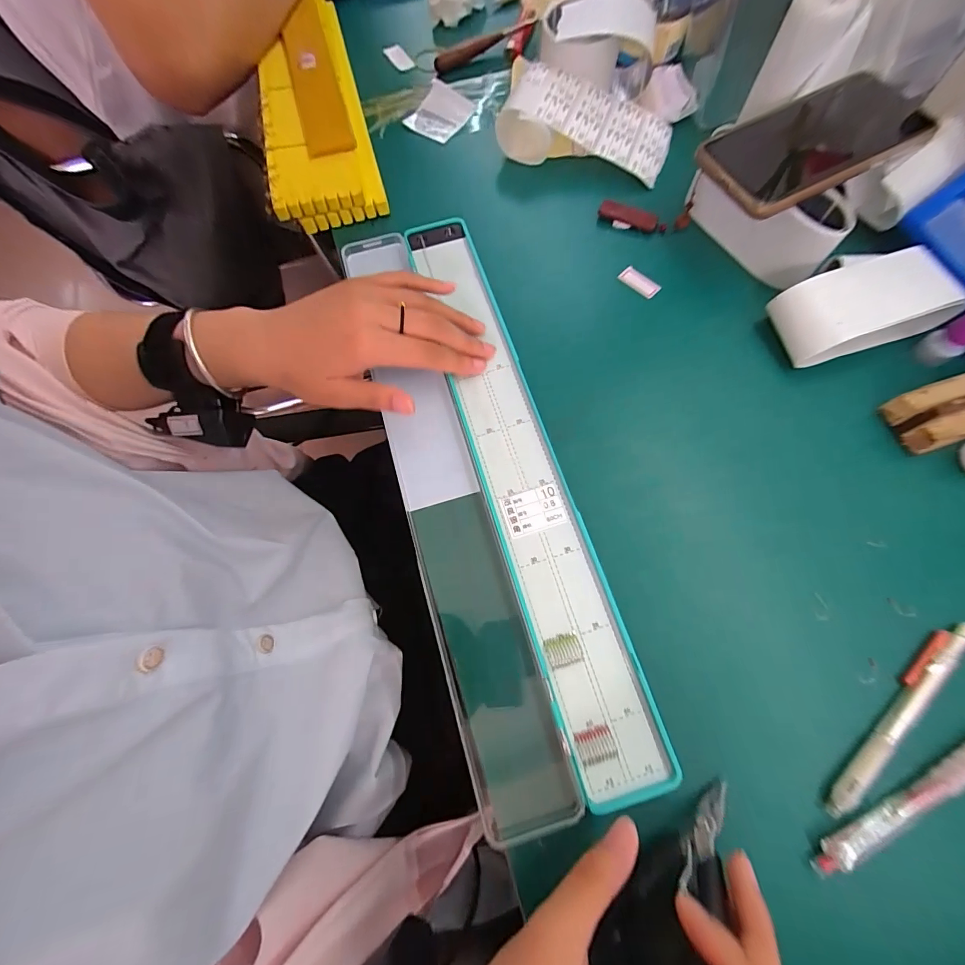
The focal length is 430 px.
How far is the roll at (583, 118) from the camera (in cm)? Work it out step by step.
Opposite edges: (504, 103), (664, 165)
Physical size: about 16.4 cm
Apparent size = sqrt((664 - 504)^2 + (165 - 103)^2) = 172 px
Depth = focal length * physical size / apparent size = 430 * 16.4 / 172 = 41.0 cm
